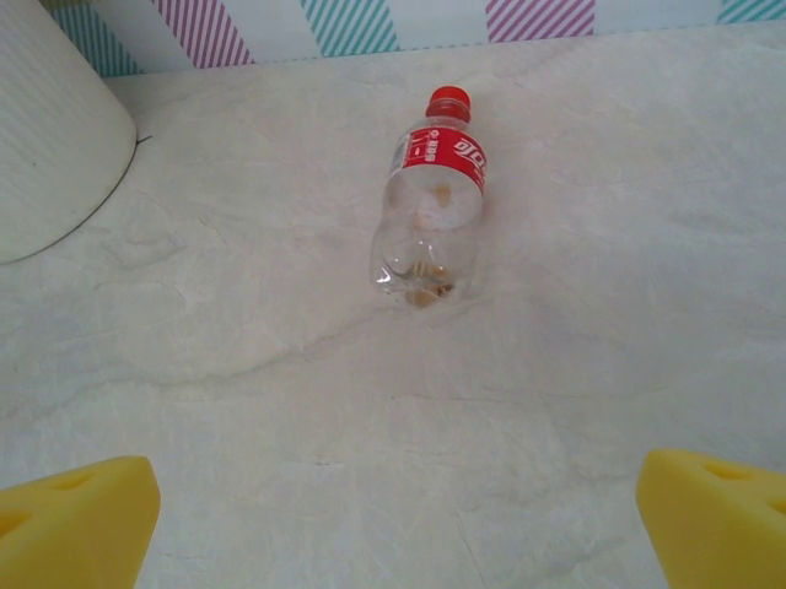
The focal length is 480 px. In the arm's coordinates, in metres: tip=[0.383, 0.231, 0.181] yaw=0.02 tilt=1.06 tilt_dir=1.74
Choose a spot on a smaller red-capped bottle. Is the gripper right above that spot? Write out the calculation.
Smaller red-capped bottle: at (429, 209)
Spot straight below the gripper: (485, 554)
Gap right in the picture ≈ -0.006 m
Gap up in the picture ≈ 0.165 m
Picture right, in the arm's axes = (cos(yaw), sin(yaw)) = (cos(0.02), sin(0.02)) = (1.000, 0.020)
Picture up, in the arm's axes = (-sin(yaw), cos(yaw)) = (-0.020, 1.000)
Move = gap right × picture right + gap up × picture up = -0.006 × (1.000, 0.020) + 0.165 × (-0.020, 1.000) = (-0.009, 0.165) m
Goal = tip + move = (0.383, 0.231) + (-0.009, 0.165) = (0.374, 0.396) m
Distance to move = √((-0.009)² + 0.165²) = 0.165 m
Lined up (within 0.02 m)? 0.165 ≥ 0.02, so no
